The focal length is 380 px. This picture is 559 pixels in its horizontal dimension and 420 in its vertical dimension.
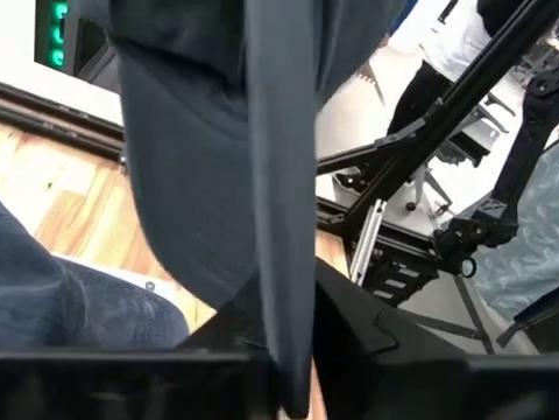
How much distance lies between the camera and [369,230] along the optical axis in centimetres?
67.2

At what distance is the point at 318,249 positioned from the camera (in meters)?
0.680

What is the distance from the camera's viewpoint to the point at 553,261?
2143mm

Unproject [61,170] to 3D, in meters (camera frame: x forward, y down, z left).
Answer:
(0.539, -0.058, 0.323)

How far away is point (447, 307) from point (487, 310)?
0.337 m

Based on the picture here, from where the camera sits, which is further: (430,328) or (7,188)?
(430,328)

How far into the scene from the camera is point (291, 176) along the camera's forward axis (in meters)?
0.067

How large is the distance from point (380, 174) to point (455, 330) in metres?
1.877

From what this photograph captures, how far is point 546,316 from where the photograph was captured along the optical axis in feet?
7.310

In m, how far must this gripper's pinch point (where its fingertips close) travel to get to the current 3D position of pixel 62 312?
0.189

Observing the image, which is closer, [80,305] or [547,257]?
[80,305]

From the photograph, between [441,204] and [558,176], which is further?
[441,204]

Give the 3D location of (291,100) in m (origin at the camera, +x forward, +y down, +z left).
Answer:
(0.065, -0.019, -0.002)

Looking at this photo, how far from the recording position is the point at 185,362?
1.35 inches

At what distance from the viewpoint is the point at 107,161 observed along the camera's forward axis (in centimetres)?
59.3

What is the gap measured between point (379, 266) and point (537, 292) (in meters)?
1.971

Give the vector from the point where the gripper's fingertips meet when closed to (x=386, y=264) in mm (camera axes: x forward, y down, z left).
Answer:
(676, 91, -214)

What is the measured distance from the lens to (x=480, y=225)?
73.6 cm

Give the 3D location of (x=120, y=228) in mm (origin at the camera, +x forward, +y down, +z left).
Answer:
(520, 25, 224)

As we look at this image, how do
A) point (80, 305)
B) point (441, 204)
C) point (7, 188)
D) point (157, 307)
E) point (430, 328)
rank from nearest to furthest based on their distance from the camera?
1. point (80, 305)
2. point (157, 307)
3. point (7, 188)
4. point (430, 328)
5. point (441, 204)

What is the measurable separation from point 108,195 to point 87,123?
0.152m

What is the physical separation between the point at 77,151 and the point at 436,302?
218.5 centimetres

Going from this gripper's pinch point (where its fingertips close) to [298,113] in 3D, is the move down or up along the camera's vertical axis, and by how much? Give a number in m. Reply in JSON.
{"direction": "up", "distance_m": 0.037}

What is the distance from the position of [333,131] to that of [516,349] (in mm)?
1922

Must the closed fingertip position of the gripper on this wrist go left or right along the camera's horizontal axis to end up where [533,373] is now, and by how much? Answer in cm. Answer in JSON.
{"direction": "right", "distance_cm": 1.9}

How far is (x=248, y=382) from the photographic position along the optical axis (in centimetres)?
3.5

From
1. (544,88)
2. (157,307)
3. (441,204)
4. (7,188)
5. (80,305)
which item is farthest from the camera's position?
(441,204)
